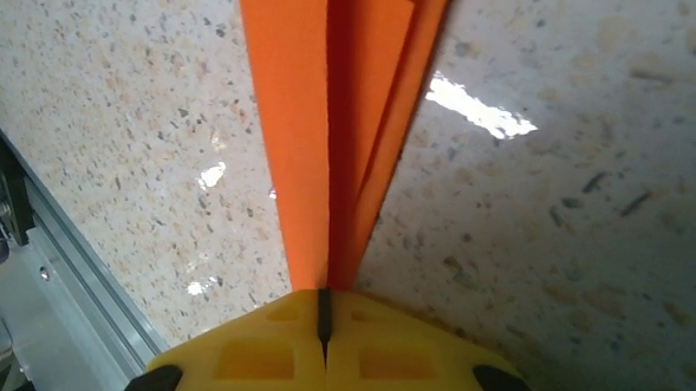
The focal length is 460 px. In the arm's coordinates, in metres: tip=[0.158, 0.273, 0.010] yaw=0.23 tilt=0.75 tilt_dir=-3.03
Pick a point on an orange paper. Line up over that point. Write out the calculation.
Orange paper: pixel (330, 33)
Going straight down, the gripper lands at: (342, 303)
Gap right in the picture ≈ 0.002 m
Gap up in the picture ≈ 0.056 m
Picture right, in the arm's axes = (cos(yaw), sin(yaw)) = (cos(0.23), sin(0.23)) = (0.974, 0.228)
Picture up, in the arm's axes = (-sin(yaw), cos(yaw)) = (-0.228, 0.974)
Move = gap right × picture right + gap up × picture up = 0.002 × (0.974, 0.228) + 0.056 × (-0.228, 0.974) = (-0.011, 0.055) m
Goal = tip + move = (0.158, 0.273) + (-0.011, 0.055) = (0.147, 0.328) m
Distance to move = √((-0.011)² + 0.055²) = 0.056 m
Lined up before the move (within 0.02 m)? 0.056 ≥ 0.02, so no
